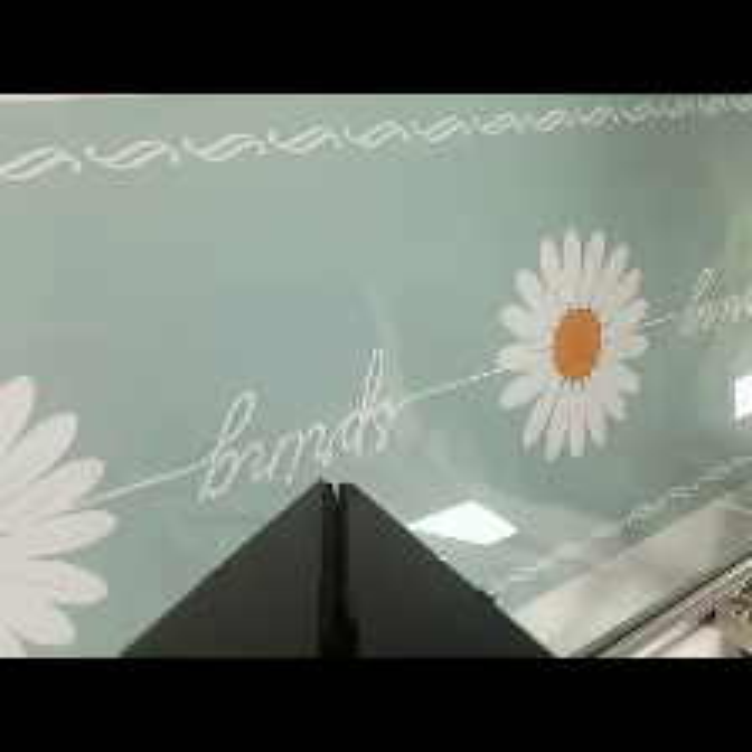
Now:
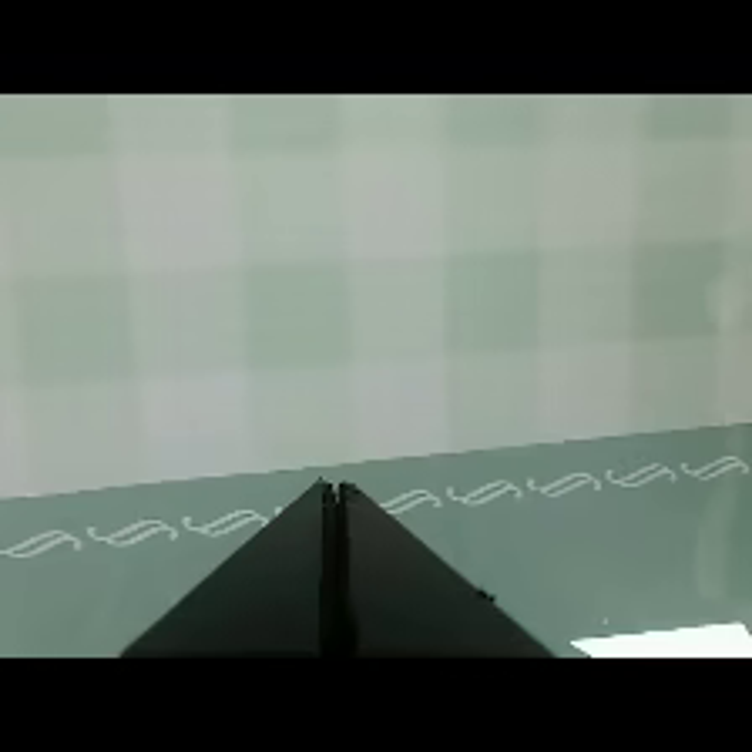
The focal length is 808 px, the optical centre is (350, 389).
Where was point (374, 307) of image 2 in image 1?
out of view
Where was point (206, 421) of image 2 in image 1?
out of view
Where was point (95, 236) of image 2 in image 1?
out of view
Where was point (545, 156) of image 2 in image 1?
out of view
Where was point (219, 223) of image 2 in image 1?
out of view
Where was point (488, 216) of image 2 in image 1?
out of view
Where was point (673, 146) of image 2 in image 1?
out of view
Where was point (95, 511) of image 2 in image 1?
out of view
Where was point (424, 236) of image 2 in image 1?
out of view
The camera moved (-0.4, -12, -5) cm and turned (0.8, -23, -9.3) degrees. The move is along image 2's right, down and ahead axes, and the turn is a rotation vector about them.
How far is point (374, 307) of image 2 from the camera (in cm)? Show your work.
Same point in image 1: out of view, so can't triangulate
Estimated depth ≈ 30.3 cm
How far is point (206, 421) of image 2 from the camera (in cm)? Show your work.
Same point in image 1: out of view, so can't triangulate
Estimated depth ≈ 29.8 cm
